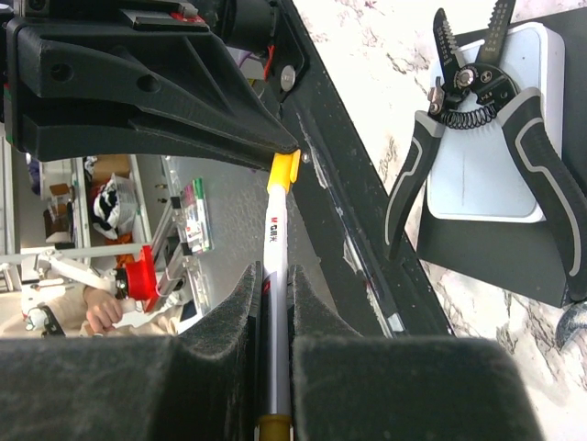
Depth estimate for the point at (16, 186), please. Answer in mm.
2116

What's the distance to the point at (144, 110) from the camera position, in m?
0.164

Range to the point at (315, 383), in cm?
3.1

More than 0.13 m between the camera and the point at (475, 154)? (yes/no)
yes

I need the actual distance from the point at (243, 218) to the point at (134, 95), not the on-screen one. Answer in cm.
41.9

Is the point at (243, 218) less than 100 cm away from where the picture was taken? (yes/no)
yes

